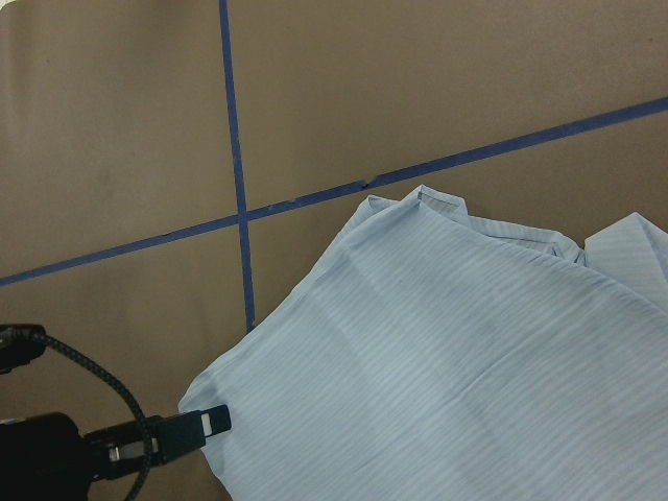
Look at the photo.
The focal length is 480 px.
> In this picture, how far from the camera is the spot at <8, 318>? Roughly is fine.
That's 57 centimetres.
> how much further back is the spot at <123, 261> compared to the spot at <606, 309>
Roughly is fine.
Around 18 centimetres, I think.
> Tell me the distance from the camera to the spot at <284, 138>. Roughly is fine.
Somewhere near 46 centimetres.
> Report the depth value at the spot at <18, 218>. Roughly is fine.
The spot at <18, 218> sits about 60 centimetres away.
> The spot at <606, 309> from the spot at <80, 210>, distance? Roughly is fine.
Roughly 54 centimetres in a straight line.
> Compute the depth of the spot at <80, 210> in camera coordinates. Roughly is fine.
I'd estimate 56 centimetres.
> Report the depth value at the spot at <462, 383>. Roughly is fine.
Maybe 36 centimetres.
